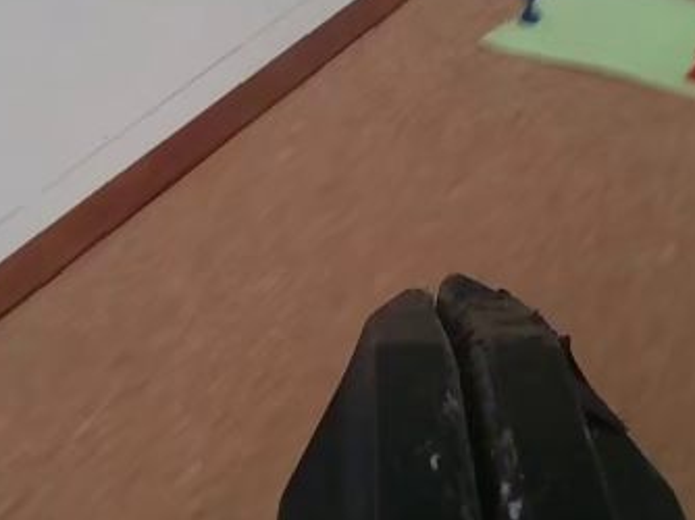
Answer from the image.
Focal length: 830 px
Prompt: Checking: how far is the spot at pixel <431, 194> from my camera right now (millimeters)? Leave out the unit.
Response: 240

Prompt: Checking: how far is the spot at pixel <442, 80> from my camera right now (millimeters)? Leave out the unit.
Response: 279

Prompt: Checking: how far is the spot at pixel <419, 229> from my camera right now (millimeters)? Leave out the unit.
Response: 231

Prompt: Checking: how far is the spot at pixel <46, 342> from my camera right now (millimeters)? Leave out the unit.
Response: 227

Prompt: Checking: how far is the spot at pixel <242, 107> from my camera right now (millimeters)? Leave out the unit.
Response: 285

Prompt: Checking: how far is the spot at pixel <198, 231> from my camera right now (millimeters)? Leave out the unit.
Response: 247

